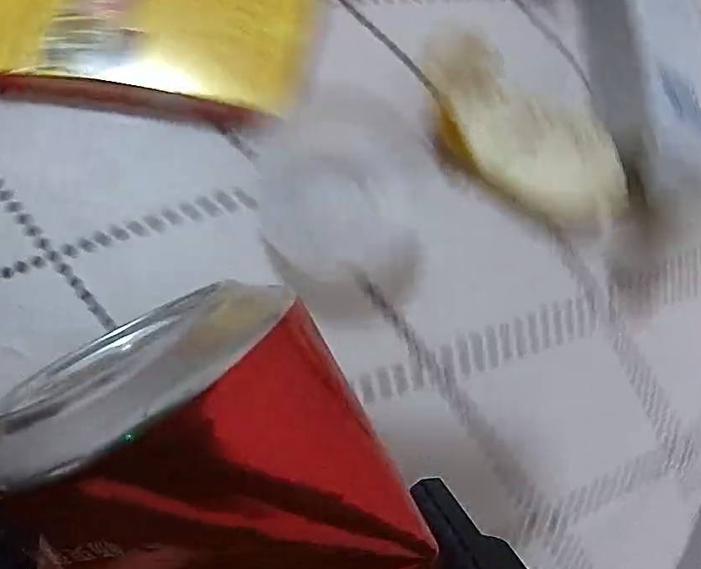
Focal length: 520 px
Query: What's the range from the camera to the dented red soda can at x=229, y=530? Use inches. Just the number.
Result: 2.9
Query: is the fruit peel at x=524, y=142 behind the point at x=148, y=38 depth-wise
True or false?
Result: true
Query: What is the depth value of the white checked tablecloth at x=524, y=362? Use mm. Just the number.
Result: 147
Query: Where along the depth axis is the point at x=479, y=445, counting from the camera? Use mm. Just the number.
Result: 142
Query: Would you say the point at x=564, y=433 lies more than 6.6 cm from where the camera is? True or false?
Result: true
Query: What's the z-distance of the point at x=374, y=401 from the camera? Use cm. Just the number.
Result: 13.6
